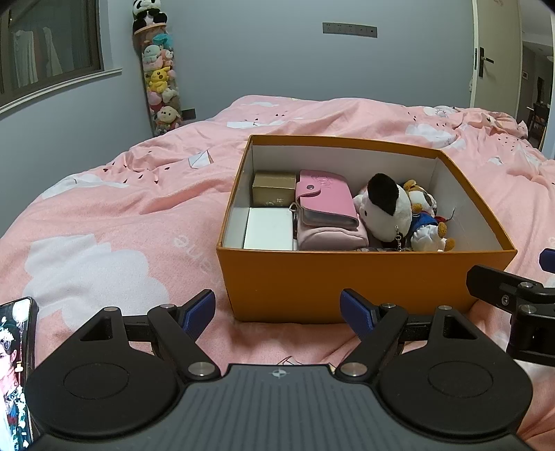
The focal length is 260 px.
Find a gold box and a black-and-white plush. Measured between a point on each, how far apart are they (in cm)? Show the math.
Gold box: pixel (274, 189), depth ~ 34.3 cm
Black-and-white plush: pixel (385, 208), depth ~ 28.6 cm
Difference across the image ~ 13.4 cm
Depth difference = 34.3 - 28.6 = 5.7 cm
Straight-line distance = sqrt(difference across the image**2 + depth difference**2) = sqrt(13.4**2 + 5.7**2) = 14.6 cm
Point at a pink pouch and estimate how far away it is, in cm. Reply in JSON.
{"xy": [330, 238], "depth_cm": 30.2}
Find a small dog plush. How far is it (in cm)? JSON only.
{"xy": [425, 222], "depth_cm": 30.6}
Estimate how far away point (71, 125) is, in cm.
99.1
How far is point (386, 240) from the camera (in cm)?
30.9
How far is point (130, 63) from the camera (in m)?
1.396
